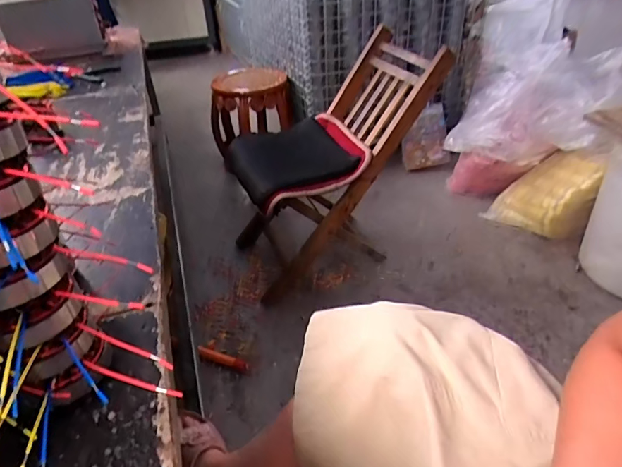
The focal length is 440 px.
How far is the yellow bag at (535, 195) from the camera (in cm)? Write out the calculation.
Edges: (479, 214), (590, 214)
True span ≈ 36.2 cm
Span in pixels = 590 - 479 = 111 px
Depth = focal length · true span / span in pixels = 440 · 36.2 / 111 = 143.5 cm
